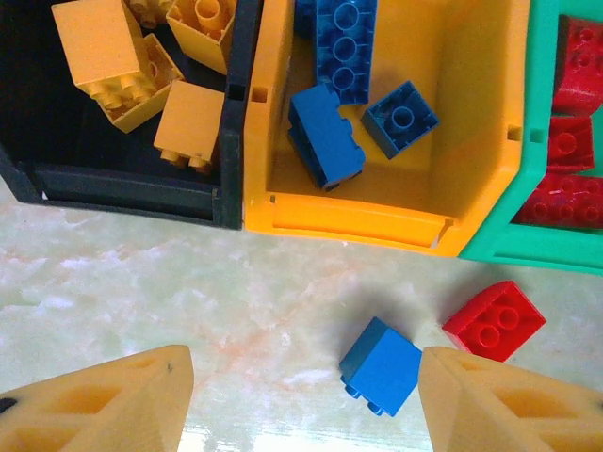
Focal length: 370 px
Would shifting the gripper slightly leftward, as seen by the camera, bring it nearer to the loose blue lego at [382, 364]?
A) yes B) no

B) no

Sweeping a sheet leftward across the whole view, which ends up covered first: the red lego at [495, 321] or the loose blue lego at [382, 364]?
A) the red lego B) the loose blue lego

A) the red lego

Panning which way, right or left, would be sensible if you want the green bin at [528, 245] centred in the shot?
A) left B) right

B) right

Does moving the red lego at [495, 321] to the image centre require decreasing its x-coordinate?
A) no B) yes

B) yes

